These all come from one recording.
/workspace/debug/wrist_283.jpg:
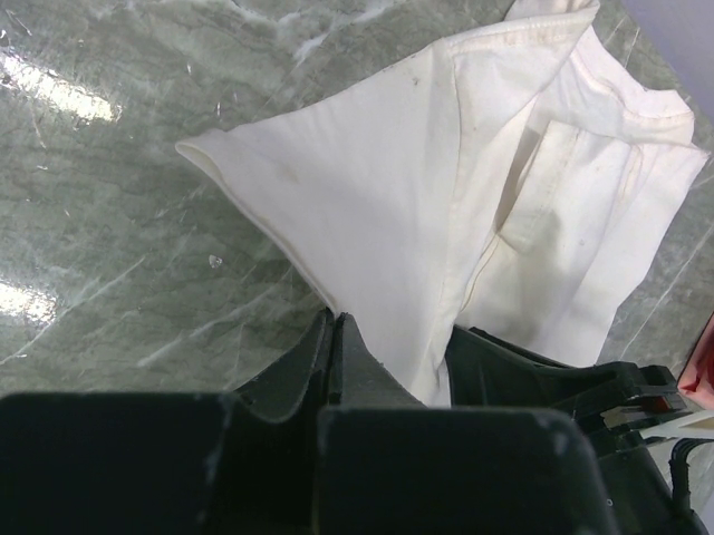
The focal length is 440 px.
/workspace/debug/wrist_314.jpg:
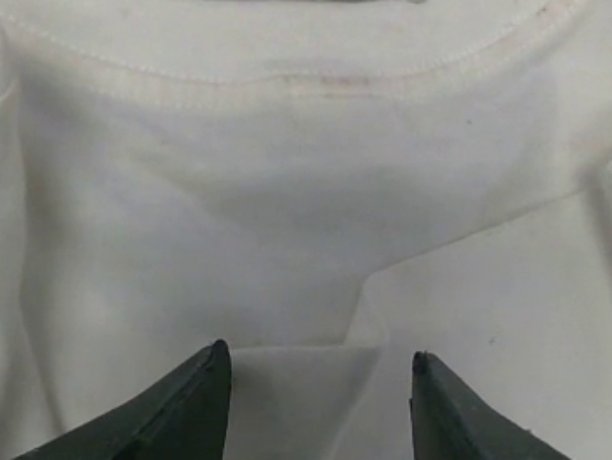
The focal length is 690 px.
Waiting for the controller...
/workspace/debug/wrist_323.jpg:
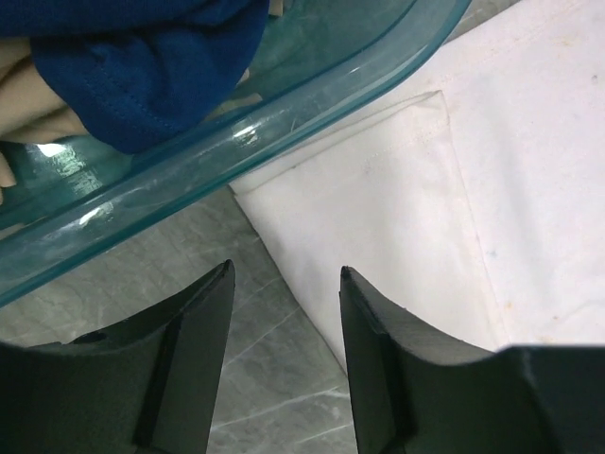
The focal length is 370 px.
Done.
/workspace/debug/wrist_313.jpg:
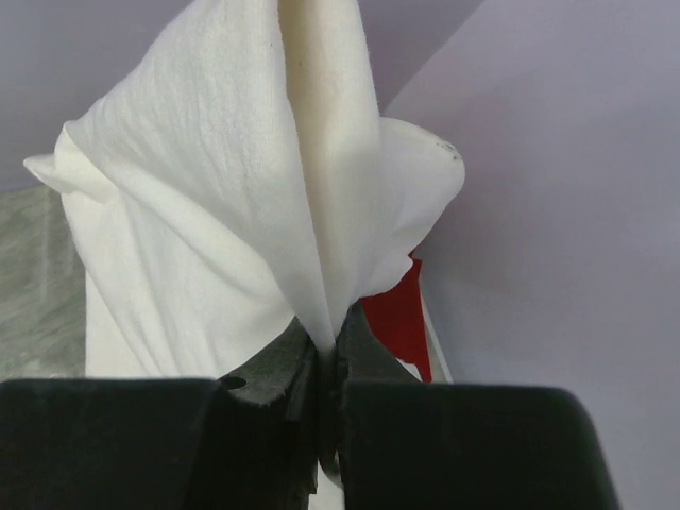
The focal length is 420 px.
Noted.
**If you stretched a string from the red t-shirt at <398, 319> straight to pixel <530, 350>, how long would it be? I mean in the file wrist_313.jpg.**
Close to 114 millimeters.

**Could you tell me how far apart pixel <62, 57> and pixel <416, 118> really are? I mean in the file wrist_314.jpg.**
Approximately 89 millimeters.

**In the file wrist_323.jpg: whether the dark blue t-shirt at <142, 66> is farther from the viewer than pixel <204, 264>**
No.

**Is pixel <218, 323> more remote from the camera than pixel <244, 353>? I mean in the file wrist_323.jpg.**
No.

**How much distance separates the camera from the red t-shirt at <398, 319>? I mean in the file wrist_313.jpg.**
About 366 millimeters.

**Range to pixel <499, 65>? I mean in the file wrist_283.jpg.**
254 millimeters from the camera.

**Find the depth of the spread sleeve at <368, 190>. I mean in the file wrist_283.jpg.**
248 millimeters from the camera.

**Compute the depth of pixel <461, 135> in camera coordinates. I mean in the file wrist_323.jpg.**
212 millimeters, roughly.

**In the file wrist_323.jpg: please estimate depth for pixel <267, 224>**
Roughly 191 millimeters from the viewpoint.

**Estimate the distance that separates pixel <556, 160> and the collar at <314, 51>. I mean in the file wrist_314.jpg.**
My estimate is 76 millimeters.

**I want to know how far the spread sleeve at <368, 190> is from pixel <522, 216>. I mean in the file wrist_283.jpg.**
roughly 104 millimeters

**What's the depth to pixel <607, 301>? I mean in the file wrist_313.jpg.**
I'd estimate 276 millimeters.

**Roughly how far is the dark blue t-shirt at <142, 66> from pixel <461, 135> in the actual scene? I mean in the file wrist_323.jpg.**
Somewhere around 173 millimeters.

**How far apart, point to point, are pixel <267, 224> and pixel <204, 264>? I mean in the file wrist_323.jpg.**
Just about 38 millimeters.

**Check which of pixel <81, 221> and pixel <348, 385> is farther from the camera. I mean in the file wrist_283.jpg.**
My answer is pixel <81, 221>.

